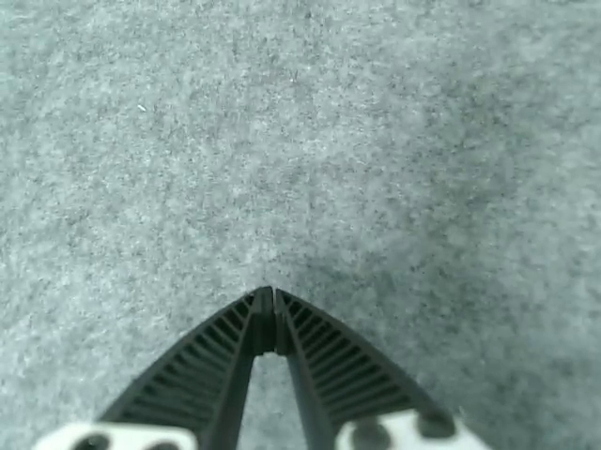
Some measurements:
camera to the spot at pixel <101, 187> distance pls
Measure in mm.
Its depth is about 174 mm.
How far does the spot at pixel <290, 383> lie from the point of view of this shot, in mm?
Estimated at 144 mm.
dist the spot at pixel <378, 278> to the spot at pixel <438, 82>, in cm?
roughly 8.0 cm
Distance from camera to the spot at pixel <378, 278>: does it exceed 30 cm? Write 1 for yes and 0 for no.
0
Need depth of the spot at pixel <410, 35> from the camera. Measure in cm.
About 17.1 cm.
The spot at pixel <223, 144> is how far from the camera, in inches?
I'd estimate 6.7 in.
